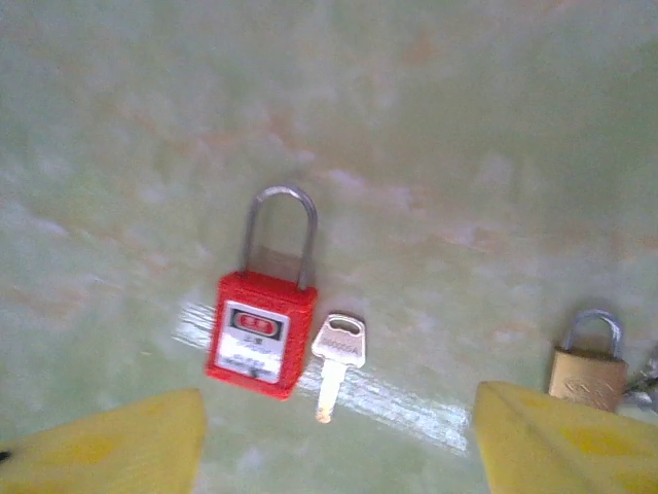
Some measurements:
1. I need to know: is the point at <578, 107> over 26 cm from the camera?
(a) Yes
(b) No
b
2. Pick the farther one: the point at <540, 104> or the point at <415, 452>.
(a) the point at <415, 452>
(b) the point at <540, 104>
a
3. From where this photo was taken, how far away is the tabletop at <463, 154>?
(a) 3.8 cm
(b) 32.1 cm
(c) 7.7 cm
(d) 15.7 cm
d
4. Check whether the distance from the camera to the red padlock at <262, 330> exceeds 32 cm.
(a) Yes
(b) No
b
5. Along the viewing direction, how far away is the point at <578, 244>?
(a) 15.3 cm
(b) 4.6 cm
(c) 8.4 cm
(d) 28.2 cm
a
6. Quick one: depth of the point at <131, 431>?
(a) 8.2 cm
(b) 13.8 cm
a
